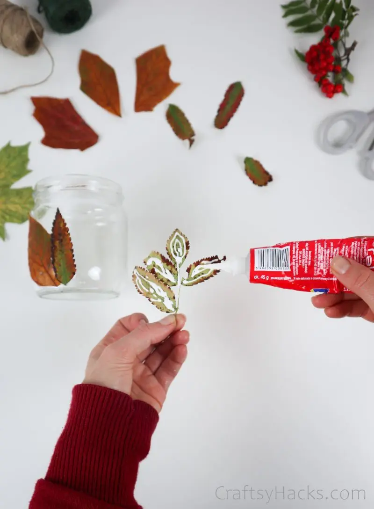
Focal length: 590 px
- Before I do anything, I need to know how wide the glass jar seen at (86, 236) is. Reply in plain English.
- For the glass jar seen at (86, 236), the width is 0.090 m.
- real length of the handmade leaf sprig seen at (170, 273)? Reply in plain English.
- At full length, the handmade leaf sprig seen at (170, 273) measures close to 0.079 m.
- What's the depth of the handmade leaf sprig seen at (170, 273) in this frame? Reply in plain English.
- By my estimate, the handmade leaf sprig seen at (170, 273) is 0.504 m from the camera.
- the ribbed knit cuff seen at (103, 444) how wide
Reply in plain English.
- The width across the ribbed knit cuff seen at (103, 444) works out to 0.078 m.
